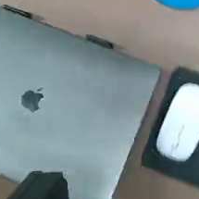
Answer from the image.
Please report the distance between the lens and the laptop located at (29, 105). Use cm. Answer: The laptop located at (29, 105) sits about 51.8 cm away.
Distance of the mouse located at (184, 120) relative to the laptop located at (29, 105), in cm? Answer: Straight line: 21.3 cm.
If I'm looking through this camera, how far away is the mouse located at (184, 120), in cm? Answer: Approximately 48.8 cm.
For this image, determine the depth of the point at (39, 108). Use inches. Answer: It's roughly 20.3 in from the lens.
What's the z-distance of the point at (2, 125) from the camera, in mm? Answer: Around 522 mm.
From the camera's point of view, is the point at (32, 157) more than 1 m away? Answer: no
